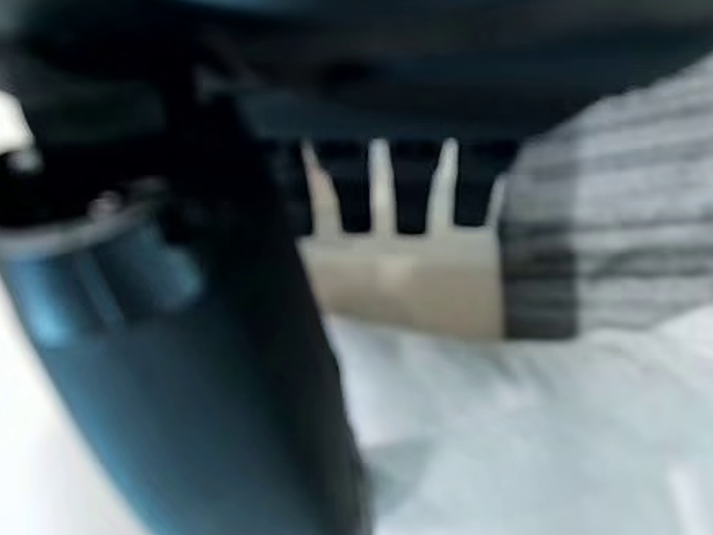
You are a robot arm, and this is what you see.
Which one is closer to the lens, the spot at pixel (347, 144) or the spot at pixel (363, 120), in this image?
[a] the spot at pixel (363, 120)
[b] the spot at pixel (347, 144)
[a]

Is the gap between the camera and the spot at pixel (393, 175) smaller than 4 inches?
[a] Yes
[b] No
[b]

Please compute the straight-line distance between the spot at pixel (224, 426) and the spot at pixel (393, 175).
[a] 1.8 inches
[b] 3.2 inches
[b]

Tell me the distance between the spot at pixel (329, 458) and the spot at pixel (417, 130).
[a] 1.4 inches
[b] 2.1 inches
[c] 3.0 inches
[b]

